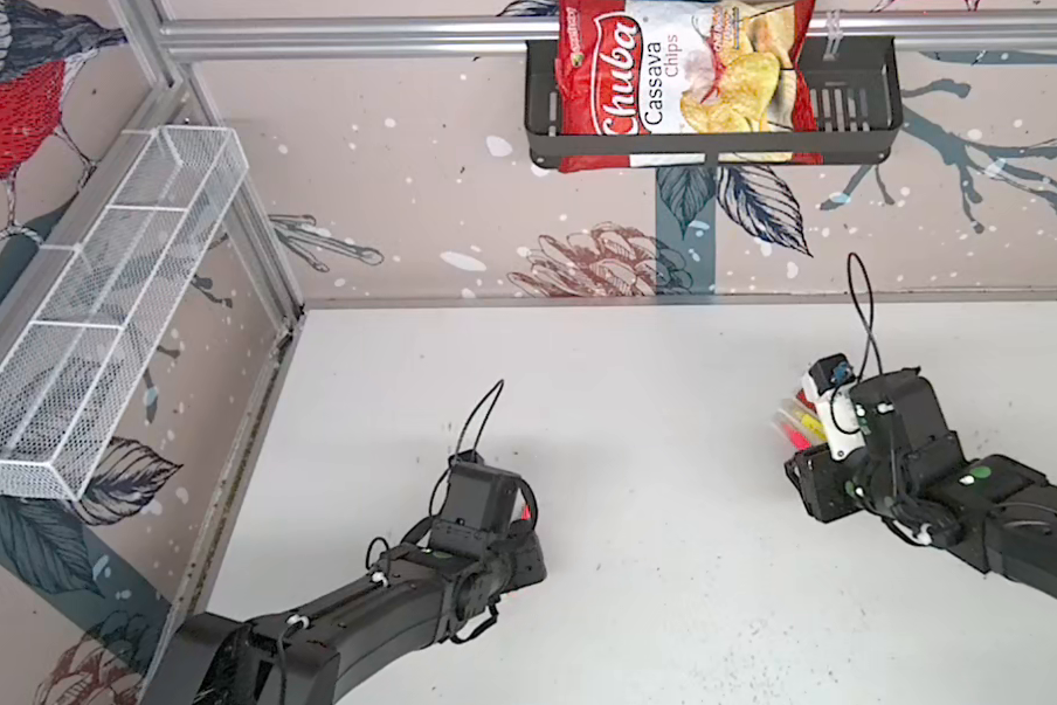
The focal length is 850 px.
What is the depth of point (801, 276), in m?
1.254
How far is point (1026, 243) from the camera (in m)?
1.208
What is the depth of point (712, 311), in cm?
127.6
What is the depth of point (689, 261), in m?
1.234
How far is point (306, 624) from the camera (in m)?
0.514
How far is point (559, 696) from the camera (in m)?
0.869
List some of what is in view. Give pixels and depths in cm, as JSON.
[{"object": "white wire mesh shelf", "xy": [158, 214], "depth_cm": 89.2}]
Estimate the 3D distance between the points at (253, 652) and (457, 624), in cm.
20.6
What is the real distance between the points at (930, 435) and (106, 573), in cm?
82.6
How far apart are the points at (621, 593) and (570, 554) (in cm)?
7.8
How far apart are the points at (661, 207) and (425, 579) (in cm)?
68.0
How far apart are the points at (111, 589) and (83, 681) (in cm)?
9.1
